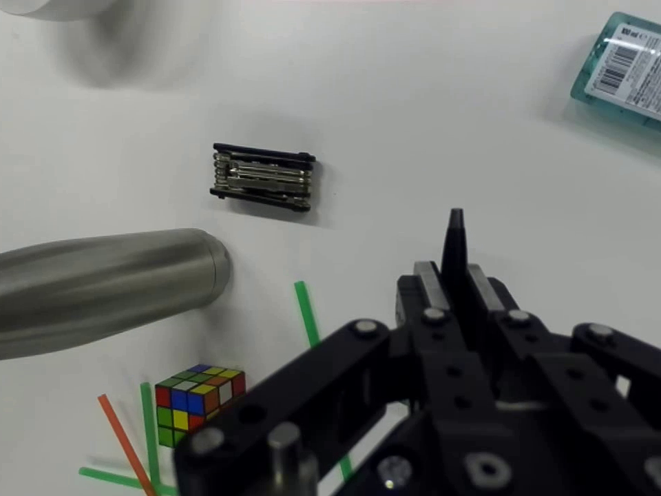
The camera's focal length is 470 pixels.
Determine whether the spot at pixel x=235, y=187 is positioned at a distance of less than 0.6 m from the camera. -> yes
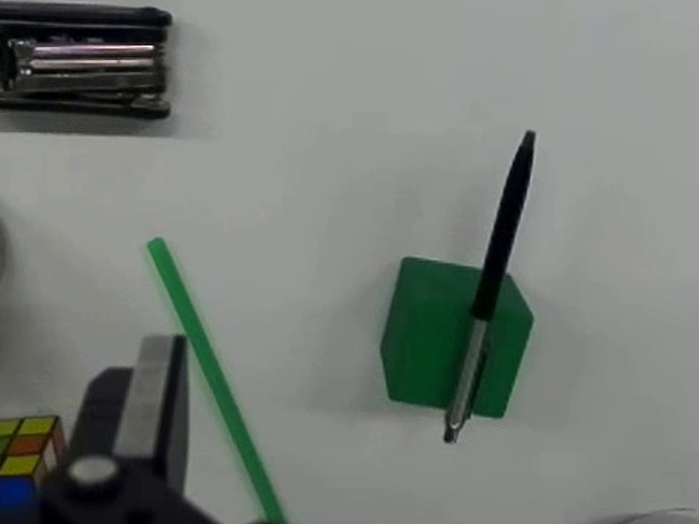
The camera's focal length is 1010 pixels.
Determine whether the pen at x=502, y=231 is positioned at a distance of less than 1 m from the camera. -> yes
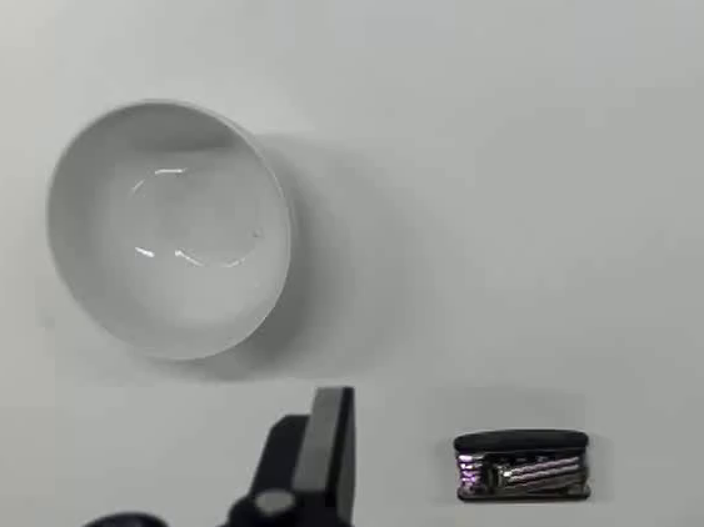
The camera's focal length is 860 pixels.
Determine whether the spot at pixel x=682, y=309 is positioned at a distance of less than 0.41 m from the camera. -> no
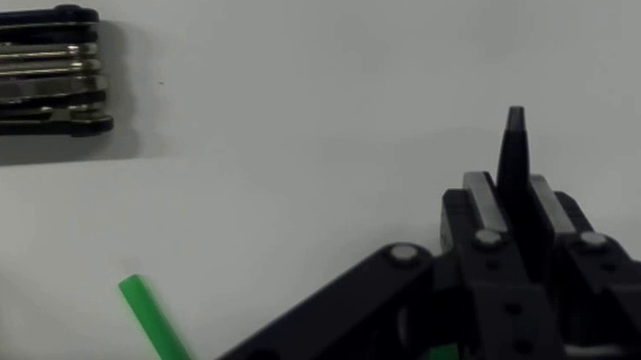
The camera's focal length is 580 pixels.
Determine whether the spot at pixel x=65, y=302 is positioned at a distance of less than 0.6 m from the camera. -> yes
